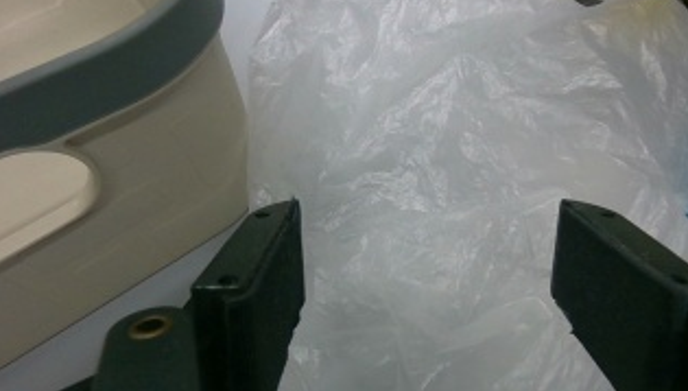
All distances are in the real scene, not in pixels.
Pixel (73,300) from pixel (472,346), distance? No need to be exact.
~0.13 m
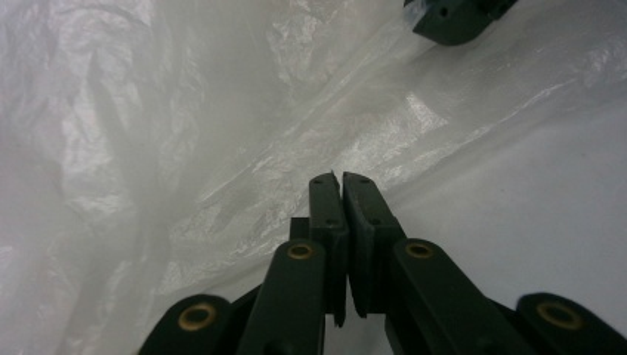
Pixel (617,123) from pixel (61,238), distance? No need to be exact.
~0.20 m
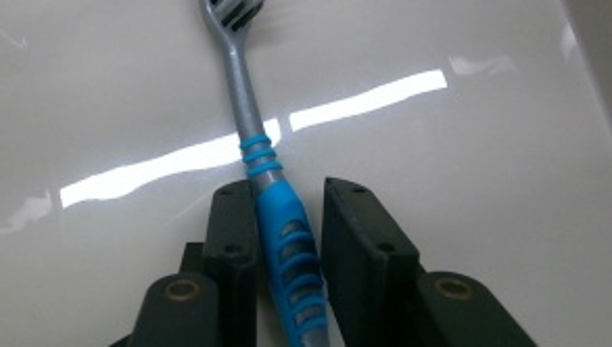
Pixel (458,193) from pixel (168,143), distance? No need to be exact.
~0.08 m
